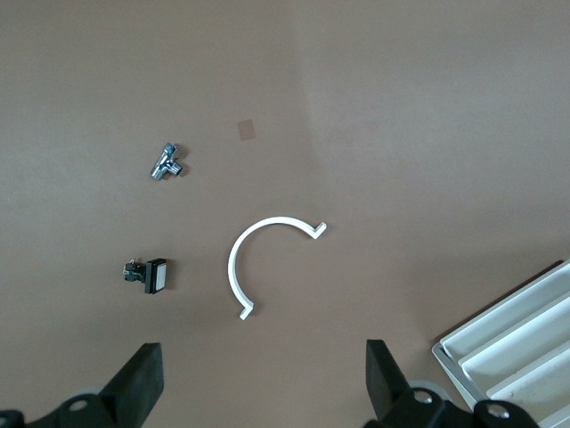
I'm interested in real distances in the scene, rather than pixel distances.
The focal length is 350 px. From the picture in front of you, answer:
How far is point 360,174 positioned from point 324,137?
0.261 feet

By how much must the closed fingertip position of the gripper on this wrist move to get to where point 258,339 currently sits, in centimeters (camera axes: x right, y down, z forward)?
(-3.7, 13.7, 40.1)

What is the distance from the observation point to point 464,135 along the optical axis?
0.54m

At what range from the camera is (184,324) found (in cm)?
56.2

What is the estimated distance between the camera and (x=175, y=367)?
22.37 inches

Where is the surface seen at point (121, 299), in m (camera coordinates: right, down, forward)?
(-0.270, 0.132, 0.557)

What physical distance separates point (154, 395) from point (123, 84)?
0.51 meters

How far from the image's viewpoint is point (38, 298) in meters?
0.56

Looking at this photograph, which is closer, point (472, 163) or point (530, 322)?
point (530, 322)

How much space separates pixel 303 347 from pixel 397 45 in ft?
1.64

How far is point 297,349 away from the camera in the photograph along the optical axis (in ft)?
1.86

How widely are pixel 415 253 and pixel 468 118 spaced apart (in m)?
0.23

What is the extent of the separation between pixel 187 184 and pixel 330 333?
1.096 ft

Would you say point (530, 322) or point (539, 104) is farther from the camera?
point (539, 104)

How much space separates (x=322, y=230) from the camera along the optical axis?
532 millimetres

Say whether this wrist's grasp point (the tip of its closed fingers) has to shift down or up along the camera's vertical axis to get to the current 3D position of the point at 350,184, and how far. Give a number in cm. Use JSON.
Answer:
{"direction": "up", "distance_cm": 11.5}

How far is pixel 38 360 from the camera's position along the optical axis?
22.25 inches

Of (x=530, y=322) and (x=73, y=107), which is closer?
(x=530, y=322)

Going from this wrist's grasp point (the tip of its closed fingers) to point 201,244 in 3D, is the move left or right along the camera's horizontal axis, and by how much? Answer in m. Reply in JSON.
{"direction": "left", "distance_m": 0.127}

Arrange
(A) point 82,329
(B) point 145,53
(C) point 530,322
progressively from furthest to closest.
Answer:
(A) point 82,329
(B) point 145,53
(C) point 530,322

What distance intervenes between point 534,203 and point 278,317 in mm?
451

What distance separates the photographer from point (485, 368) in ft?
1.59

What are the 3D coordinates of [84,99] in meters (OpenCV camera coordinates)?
(-0.315, -0.183, 0.529)

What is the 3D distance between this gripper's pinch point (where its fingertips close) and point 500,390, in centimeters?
39.9

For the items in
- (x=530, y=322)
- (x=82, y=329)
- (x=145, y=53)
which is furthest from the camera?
(x=82, y=329)

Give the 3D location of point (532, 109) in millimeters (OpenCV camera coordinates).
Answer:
(382, -170, 534)

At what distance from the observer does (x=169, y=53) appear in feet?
1.72
